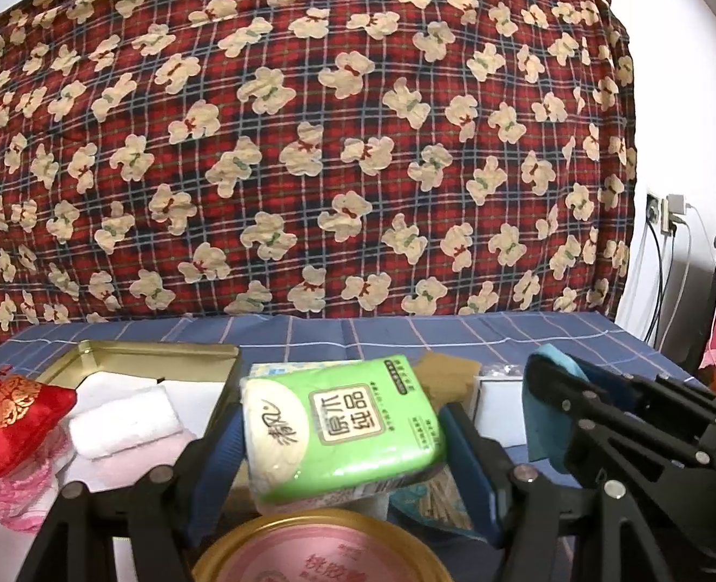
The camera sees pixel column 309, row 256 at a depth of 47 cm.
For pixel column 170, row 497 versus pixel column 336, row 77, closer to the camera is pixel column 170, row 497.
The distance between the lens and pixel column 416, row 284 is 52 cm.
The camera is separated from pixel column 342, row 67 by 38 cm.
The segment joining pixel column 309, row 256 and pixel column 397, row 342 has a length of 17 cm.
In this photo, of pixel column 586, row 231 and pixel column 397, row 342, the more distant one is pixel column 586, row 231.
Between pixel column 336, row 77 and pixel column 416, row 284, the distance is 34 cm.
